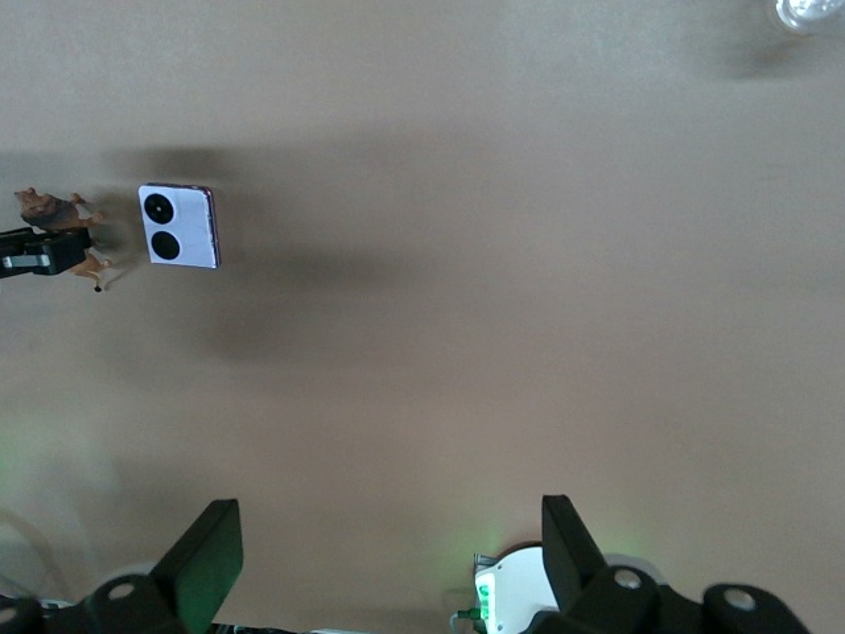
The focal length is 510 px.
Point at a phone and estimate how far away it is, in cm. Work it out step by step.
Position in the image: (180, 223)
Endpoints: (173, 185), (183, 265)
Apparent size = √((183 - 173)² + (265 - 185)²) = 81 px
True size ≈ 8.5 cm
Depth = focal length × true size / apparent size = 510 × 8.5 / 81 = 53.5 cm
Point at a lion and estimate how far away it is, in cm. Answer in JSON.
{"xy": [56, 214], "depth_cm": 51.3}
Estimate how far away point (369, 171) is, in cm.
50.1
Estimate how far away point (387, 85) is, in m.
0.464
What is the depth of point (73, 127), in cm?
51.9
